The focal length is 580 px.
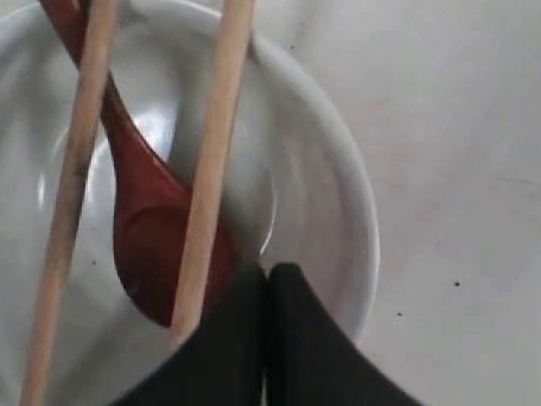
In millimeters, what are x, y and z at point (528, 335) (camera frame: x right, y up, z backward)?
(83, -42, -197)

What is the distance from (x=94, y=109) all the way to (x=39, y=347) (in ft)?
0.21

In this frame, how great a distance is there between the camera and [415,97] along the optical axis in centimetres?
18.3

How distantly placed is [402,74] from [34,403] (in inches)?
5.51

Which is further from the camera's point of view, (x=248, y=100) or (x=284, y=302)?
(x=248, y=100)

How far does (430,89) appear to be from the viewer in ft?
0.59

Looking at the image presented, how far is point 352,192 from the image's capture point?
5.59 inches

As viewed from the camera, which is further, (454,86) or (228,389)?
(454,86)

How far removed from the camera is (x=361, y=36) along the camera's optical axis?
180 mm

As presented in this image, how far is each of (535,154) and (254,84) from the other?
0.293 feet

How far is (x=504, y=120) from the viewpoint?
18.1 cm

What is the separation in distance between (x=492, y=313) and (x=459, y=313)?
0.01 metres

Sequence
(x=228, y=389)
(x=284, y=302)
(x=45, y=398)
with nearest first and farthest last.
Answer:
(x=228, y=389)
(x=284, y=302)
(x=45, y=398)

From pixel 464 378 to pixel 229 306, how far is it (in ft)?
0.44

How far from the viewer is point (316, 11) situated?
0.18 meters

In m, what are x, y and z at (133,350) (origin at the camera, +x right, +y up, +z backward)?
(-0.044, -0.047, -0.189)

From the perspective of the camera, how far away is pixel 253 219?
0.20m

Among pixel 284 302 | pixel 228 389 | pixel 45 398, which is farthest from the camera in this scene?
pixel 45 398

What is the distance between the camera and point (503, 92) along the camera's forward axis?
7.06 inches

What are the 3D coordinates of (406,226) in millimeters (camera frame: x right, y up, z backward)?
(44, -7, -193)

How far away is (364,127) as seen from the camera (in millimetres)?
187

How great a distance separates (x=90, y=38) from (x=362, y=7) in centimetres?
8.6
